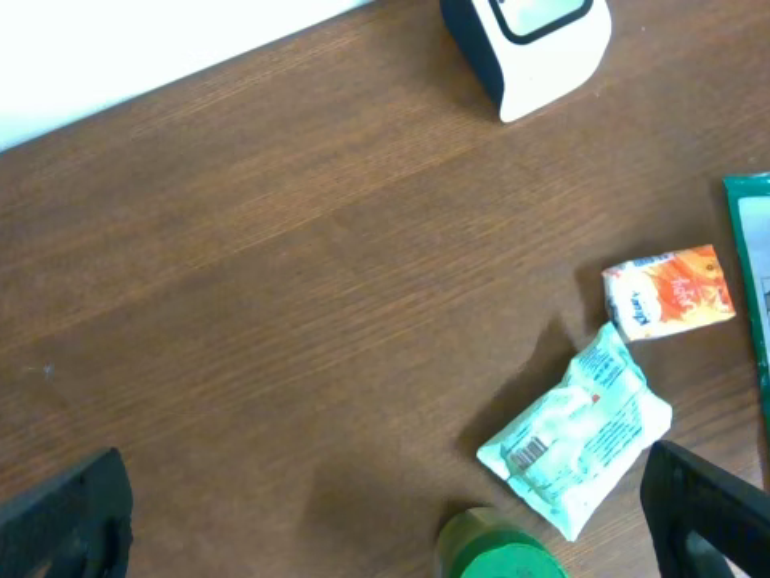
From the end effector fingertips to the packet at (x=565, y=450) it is 0.279 metres.
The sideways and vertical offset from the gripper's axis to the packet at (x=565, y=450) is 0.115 metres to the right and 0.171 metres down.
